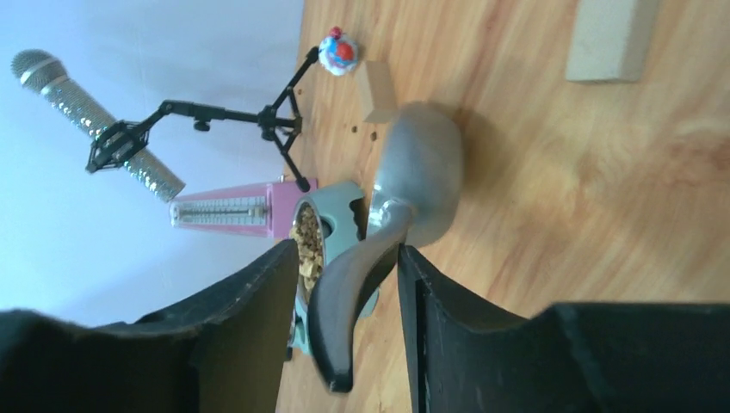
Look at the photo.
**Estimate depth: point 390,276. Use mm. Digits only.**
350

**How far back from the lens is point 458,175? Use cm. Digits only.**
21.8

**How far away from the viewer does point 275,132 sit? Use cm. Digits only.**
53.9

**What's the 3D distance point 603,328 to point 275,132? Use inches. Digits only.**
21.2

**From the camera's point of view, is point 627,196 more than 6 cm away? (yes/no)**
yes

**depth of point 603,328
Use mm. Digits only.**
33

